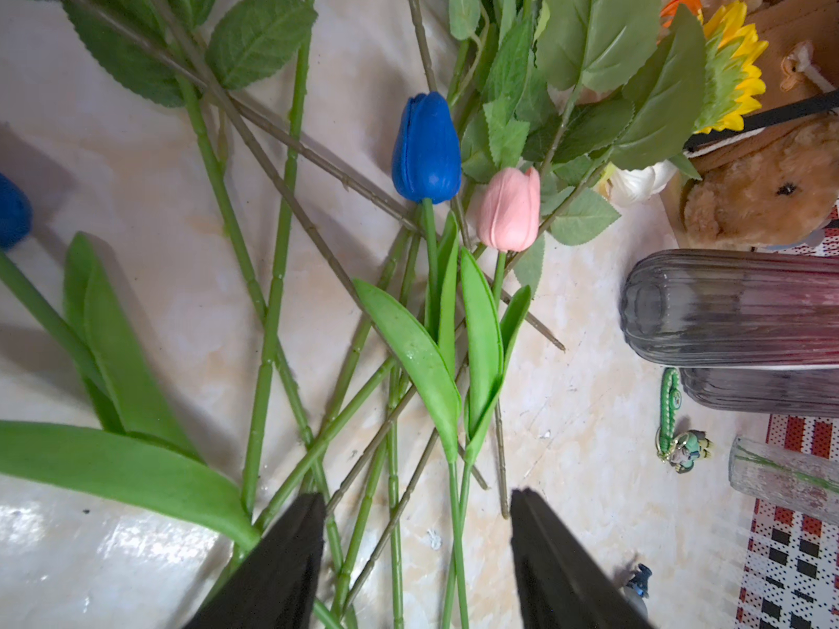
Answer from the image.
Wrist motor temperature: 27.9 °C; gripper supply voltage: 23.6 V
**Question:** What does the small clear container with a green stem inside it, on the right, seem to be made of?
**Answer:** It seems to be made of clear glass or plastic.

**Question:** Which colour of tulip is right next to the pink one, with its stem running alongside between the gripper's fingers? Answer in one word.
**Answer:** Blue

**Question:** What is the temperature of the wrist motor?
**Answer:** The wrist motor is at 27.9 °C.

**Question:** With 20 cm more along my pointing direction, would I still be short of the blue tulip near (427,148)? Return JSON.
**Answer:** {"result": false}

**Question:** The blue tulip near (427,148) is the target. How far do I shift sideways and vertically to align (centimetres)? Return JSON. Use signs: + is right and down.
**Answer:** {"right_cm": 0.5, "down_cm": -7.7}

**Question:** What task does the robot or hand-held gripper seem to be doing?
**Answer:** Picking up artificial flowers

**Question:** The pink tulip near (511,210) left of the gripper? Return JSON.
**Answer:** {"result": false}

